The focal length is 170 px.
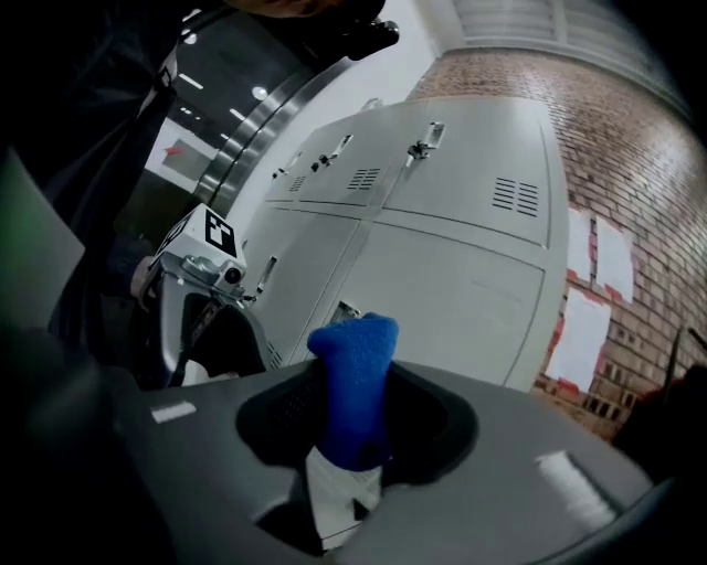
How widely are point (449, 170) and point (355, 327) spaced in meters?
0.319

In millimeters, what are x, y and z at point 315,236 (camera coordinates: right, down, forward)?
(-93, -95, 378)

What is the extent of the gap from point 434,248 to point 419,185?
0.136 metres

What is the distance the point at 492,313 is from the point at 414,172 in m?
0.283

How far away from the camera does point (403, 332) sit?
205mm

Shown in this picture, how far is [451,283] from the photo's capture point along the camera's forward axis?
0.194 meters

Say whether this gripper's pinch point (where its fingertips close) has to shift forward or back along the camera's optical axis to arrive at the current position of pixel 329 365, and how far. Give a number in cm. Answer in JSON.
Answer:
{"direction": "back", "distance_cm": 2.5}

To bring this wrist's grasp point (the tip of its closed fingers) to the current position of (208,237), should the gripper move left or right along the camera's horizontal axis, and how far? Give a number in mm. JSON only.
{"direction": "left", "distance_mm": 145}

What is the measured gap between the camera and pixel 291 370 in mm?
76

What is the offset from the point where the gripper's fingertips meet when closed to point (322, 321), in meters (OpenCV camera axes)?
(-0.051, 0.025, 0.176)

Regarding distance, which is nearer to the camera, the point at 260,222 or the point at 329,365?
the point at 329,365

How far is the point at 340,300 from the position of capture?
10.88 inches

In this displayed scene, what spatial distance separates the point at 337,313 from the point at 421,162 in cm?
33.6

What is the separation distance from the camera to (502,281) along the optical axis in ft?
0.525

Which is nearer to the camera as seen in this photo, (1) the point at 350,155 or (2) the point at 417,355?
(2) the point at 417,355

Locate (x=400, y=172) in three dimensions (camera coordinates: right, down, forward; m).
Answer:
(0.094, -0.217, 0.307)

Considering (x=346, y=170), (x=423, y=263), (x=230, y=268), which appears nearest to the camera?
(x=230, y=268)

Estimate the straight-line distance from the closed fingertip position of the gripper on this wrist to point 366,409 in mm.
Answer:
40

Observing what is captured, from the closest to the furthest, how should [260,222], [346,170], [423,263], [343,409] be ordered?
[343,409]
[423,263]
[346,170]
[260,222]

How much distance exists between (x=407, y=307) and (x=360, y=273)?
97mm

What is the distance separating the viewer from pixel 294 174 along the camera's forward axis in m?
0.629

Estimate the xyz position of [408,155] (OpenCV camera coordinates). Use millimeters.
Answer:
(118, -272, 313)

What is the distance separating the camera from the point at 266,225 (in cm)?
58.2

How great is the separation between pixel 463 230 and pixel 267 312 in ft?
1.436

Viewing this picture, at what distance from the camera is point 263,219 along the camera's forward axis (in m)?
0.632

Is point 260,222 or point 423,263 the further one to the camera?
point 260,222

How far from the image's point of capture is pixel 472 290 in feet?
0.582
